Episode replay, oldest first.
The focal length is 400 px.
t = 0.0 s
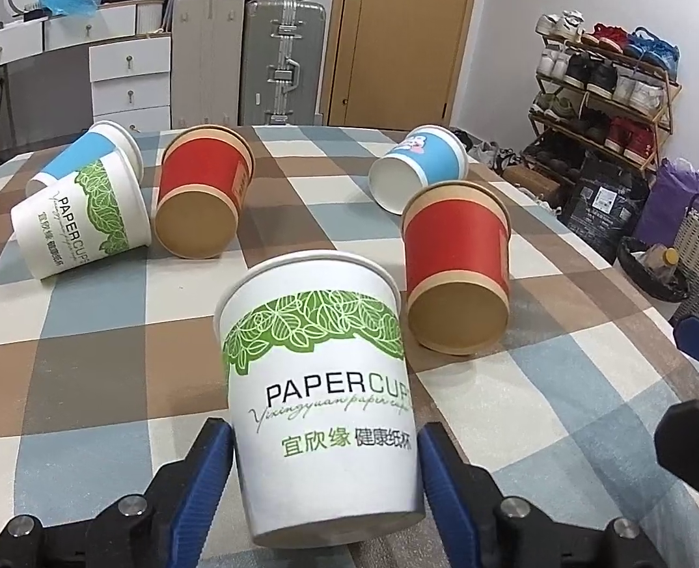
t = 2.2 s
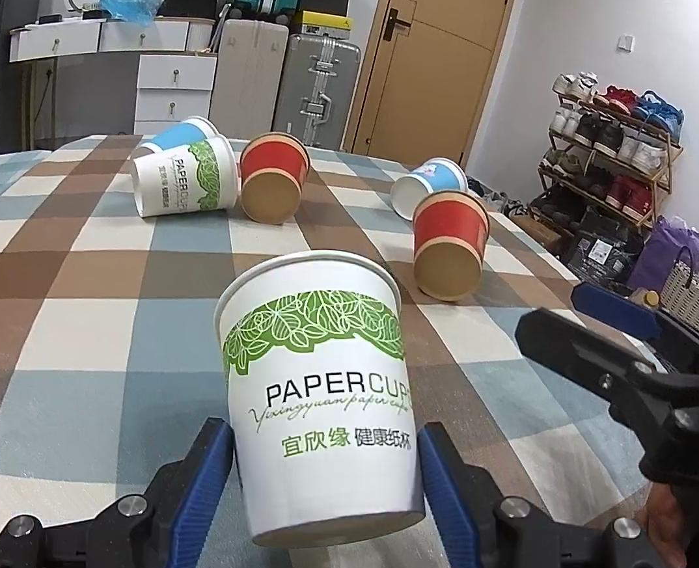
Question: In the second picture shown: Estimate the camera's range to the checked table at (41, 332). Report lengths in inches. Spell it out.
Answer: Seven inches

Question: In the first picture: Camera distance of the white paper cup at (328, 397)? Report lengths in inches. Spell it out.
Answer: Four inches

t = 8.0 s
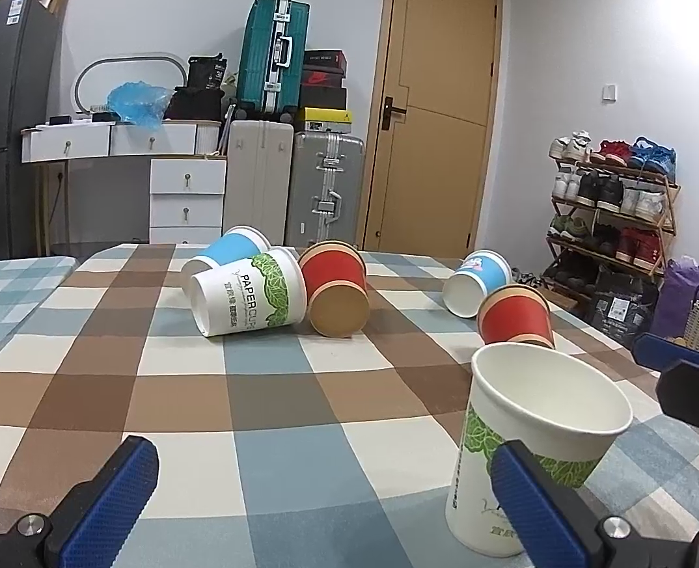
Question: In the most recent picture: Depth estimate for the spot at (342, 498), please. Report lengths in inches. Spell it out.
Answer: Seven inches

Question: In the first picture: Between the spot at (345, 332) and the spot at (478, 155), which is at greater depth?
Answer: The spot at (478, 155)

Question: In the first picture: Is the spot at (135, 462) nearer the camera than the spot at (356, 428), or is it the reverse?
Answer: The spot at (356, 428)

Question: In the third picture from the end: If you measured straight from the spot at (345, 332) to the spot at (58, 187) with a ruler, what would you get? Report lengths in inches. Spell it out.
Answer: Eight inches

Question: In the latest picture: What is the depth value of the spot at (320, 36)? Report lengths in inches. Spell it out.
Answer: Eighty-five inches

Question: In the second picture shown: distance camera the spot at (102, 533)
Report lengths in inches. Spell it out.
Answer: Two inches

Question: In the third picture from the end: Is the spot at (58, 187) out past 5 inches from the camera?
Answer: Yes

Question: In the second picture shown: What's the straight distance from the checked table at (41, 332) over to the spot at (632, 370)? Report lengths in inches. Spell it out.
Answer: Eleven inches

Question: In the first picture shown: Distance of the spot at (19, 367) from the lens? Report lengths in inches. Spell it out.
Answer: Six inches

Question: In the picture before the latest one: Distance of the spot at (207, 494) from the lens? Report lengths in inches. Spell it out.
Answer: Three inches

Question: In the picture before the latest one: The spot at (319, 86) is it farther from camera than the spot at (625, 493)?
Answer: Yes

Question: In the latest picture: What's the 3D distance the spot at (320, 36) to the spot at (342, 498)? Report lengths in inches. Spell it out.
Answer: One hundred two inches

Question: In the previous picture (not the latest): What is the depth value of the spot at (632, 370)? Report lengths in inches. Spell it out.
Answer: Four inches

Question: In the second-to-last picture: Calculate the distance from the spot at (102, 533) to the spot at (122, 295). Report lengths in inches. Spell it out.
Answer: Eight inches

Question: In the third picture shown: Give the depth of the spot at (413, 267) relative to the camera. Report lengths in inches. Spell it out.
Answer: Twenty-five inches

